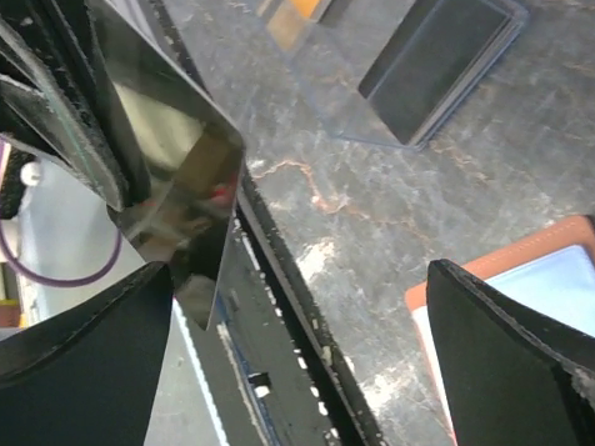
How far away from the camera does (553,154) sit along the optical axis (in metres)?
0.242

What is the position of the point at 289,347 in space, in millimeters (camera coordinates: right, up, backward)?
(-6, -87, -379)

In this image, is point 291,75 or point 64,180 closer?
point 291,75

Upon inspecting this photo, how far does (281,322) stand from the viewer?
1.271 feet

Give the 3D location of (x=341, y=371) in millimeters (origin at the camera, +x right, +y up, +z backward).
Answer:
(28, -94, -344)

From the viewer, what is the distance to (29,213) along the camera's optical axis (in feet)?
3.030

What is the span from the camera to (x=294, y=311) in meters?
0.381

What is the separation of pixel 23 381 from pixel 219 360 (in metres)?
0.381

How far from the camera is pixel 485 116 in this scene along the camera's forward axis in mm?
269

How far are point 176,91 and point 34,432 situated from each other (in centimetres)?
10.2

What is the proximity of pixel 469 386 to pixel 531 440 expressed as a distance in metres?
0.031

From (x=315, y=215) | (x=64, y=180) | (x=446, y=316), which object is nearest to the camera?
(x=446, y=316)

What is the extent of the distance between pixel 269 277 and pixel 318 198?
77mm

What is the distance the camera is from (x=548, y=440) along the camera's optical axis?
0.255 feet

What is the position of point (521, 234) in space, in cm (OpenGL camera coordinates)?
(10.5, -0.5, -25.2)

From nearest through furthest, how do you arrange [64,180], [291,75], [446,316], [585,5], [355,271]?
[446,316] < [585,5] < [355,271] < [291,75] < [64,180]

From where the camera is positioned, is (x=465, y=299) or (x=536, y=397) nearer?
(x=536, y=397)

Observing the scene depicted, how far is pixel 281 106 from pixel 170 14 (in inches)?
9.17

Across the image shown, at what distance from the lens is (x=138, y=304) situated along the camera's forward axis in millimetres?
119

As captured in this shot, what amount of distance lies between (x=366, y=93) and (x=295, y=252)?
0.121 meters

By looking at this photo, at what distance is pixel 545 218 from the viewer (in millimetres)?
244

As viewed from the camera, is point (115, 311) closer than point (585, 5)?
Yes

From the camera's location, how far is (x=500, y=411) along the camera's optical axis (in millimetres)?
96
